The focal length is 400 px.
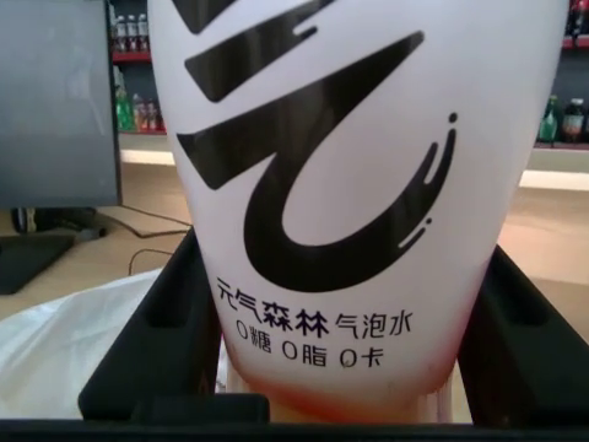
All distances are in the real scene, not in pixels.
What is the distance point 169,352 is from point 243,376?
22 mm

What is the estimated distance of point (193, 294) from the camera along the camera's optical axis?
8.9cm

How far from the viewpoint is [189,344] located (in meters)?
0.076

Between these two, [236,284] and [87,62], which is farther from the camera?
[87,62]

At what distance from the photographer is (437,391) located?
0.090 meters

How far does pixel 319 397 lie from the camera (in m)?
0.080

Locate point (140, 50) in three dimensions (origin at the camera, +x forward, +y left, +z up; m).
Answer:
(2.089, 0.791, 0.877)

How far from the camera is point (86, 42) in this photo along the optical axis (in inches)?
21.52

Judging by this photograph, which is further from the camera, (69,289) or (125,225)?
(125,225)

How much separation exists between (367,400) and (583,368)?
1.53 inches

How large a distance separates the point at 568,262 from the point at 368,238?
0.595 m

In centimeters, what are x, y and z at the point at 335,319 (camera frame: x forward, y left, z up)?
(6.9, -0.7, -1.7)

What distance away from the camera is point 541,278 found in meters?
0.552

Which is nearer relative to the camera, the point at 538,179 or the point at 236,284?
the point at 236,284

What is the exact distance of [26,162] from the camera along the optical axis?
567 millimetres

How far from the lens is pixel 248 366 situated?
85 millimetres

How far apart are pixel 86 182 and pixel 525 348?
23.80 inches
